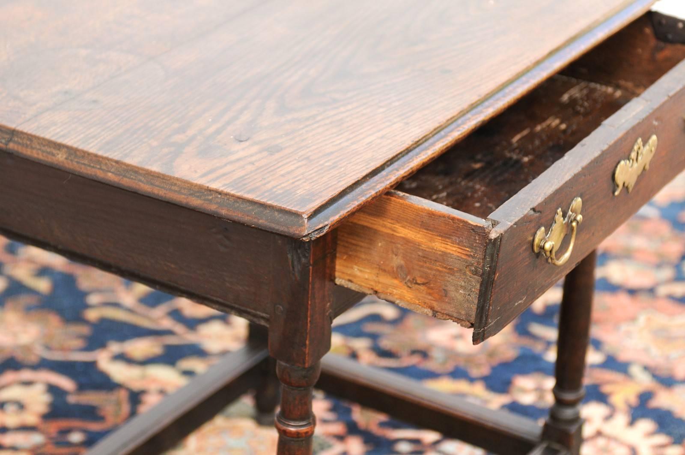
the depth at the brass bail handle near (559, 233)? [metres] Round it.

1.6 meters

